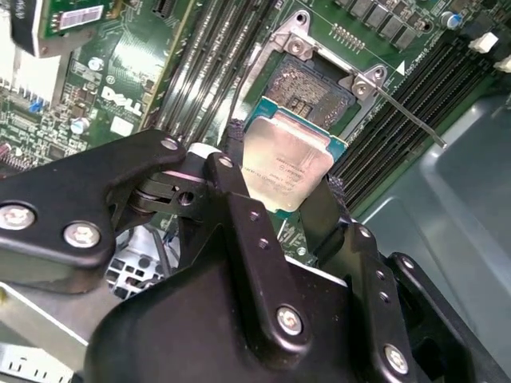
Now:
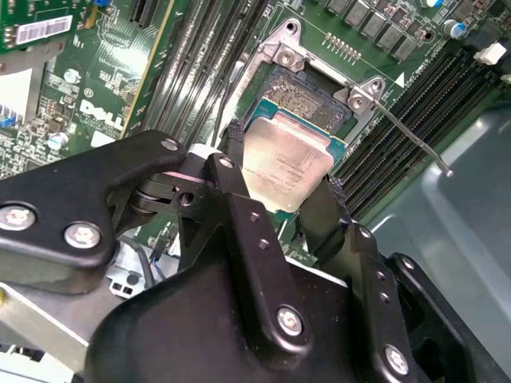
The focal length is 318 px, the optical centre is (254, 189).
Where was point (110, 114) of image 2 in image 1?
[130, 100]
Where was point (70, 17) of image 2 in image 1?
[101, 6]
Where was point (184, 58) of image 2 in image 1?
[201, 47]
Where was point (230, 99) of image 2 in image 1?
[243, 86]
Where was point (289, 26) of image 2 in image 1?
[299, 17]
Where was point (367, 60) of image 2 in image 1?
[370, 49]
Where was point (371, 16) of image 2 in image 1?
[374, 8]
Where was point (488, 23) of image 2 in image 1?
[481, 15]
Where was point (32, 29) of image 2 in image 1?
[72, 16]
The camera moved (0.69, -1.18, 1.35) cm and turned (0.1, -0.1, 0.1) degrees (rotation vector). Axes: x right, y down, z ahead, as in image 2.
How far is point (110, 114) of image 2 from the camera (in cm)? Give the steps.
Match in image 1: (130, 100)
Lens distortion: small
Corrected for the turn = (130, 100) rotated by (-0.1, 0.1, -0.1) degrees = (131, 101)
Disparity in x = 131 - 110 = 21 px
Pixels from centre = 131 - 254 = -123 px
Depth = (focal length × move right - pixels from centre × move ahead) / disparity = (318 × 0.69 - (-123) × 1.35) / 21 = (219.42 - (-166.05)) / 21 = 385.47 / 21 = 18.4 cm
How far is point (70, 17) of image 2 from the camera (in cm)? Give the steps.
Match in image 1: (101, 6)
Lens distortion: small
Corrected for the turn = (101, 6) rotated by (-0.1, 0.1, -0.1) degrees = (102, 7)
Disparity in x = 102 - 70 = 32 px
Pixels from centre = 102 - 254 = -152 px
Depth = (focal length × move right - pixels from centre × move ahead) / disparity = (318 × 0.69 - (-152) × 1.35) / 32 = (219.42 - (-205.2)) / 32 = 424.62 / 32 = 13.3 cm
